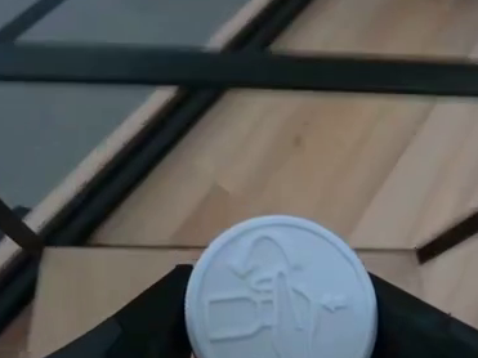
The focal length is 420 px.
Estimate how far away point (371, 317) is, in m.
0.08
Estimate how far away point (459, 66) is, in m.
0.10
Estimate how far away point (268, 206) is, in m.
0.28
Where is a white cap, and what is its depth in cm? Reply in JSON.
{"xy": [280, 298], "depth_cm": 8.3}
